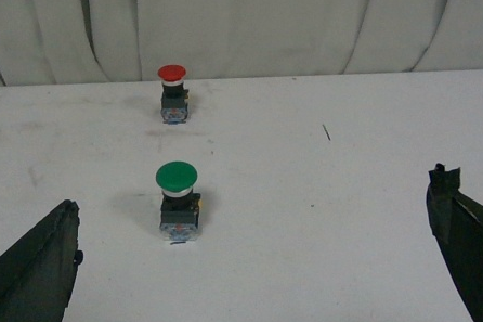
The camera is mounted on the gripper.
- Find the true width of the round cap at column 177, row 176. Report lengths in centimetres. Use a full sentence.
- A grasp on the round cap at column 177, row 176 requires a jaw opening of about 3.7 cm.
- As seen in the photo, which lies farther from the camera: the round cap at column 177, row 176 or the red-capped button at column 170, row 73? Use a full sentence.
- Between the round cap at column 177, row 176 and the red-capped button at column 170, row 73, the one lying at greater depth is the red-capped button.
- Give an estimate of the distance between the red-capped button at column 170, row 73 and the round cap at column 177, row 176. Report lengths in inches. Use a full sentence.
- From the red-capped button at column 170, row 73 to the round cap at column 177, row 176 it is 8.5 in.
